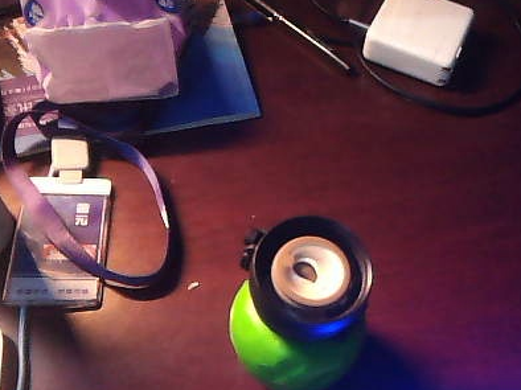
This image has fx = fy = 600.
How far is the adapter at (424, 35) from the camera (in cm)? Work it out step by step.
Physical size ≈ 7.9 cm
Edge pixels: (374, 17), (460, 49)
Size in the image = √((460 - 374)² + (49 - 17)²) = 92 px
Depth = focal length · physical size / size in the image = 600 · 7.9 / 92 = 51.5 cm
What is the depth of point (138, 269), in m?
0.426
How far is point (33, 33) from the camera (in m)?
0.409
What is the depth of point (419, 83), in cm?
53.1
